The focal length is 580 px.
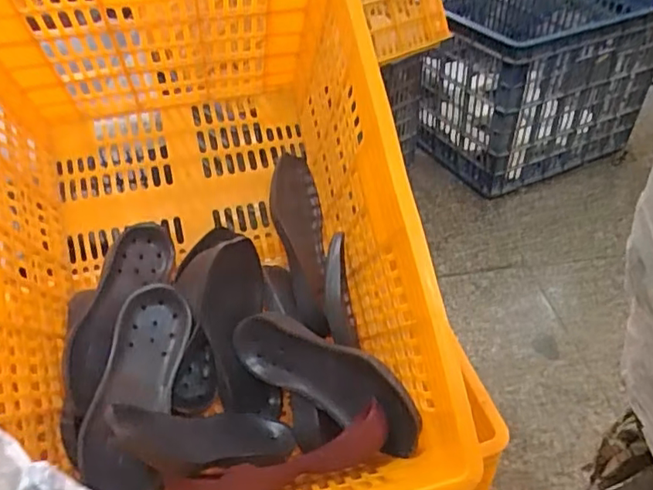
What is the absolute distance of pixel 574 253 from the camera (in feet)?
4.74

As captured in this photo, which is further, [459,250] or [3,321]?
[459,250]

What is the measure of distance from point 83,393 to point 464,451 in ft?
1.64

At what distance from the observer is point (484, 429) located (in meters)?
0.69

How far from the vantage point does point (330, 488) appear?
0.63 m

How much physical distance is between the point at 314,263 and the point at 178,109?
1.182 ft

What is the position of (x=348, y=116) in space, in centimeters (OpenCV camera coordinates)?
(2.8, -16.3, 73.4)

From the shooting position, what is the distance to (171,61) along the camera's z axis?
2.850ft

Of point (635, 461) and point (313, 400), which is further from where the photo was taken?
point (313, 400)

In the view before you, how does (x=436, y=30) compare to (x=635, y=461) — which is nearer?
(x=635, y=461)

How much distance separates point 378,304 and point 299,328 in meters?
0.11

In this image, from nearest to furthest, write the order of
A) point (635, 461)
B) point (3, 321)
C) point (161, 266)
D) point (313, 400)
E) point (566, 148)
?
point (635, 461), point (3, 321), point (313, 400), point (161, 266), point (566, 148)

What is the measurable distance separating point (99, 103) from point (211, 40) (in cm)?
22.3

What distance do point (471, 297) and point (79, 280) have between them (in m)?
0.87

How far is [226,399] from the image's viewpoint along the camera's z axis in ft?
2.79

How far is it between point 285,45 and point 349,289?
0.38 metres

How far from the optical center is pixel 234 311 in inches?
31.36

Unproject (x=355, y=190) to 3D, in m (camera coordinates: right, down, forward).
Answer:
(0.039, -0.072, 0.767)

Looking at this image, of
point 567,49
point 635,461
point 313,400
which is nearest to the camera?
point 635,461

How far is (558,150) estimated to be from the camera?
63.91 inches

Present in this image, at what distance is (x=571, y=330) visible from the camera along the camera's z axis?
1275 mm

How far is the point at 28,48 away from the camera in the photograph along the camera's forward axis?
0.75 meters

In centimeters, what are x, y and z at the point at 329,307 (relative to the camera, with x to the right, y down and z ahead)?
(0.5, 9.7, 89.2)
